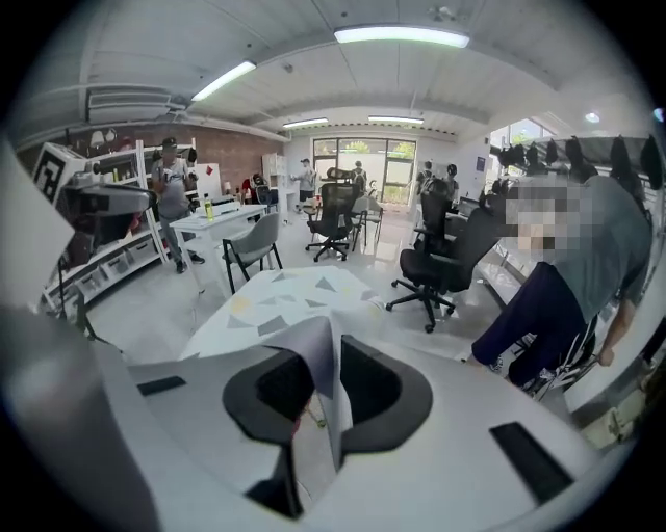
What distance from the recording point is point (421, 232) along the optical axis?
133.3cm

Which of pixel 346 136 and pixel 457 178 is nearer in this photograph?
pixel 457 178

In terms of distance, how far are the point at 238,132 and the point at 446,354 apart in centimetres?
580.8

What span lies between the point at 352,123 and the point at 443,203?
4465mm

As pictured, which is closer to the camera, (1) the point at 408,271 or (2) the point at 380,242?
(1) the point at 408,271

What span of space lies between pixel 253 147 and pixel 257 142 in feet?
0.748

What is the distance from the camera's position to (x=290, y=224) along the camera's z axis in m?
3.520

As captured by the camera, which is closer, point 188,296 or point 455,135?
point 188,296

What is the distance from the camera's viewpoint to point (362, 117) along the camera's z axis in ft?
10.760

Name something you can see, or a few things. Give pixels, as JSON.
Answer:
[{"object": "cloth", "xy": [282, 302]}]

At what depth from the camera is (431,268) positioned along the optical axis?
110.4 cm

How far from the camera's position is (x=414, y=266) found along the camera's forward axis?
1.127m

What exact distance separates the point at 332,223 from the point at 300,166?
4317 mm

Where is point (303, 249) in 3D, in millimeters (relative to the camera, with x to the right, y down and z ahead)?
(-453, -159, 2369)

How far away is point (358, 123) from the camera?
3.741m

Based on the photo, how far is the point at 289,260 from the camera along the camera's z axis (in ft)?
6.815

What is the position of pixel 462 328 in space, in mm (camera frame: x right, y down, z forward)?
(1172, 623, 1111)

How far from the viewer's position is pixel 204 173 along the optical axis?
2259 mm
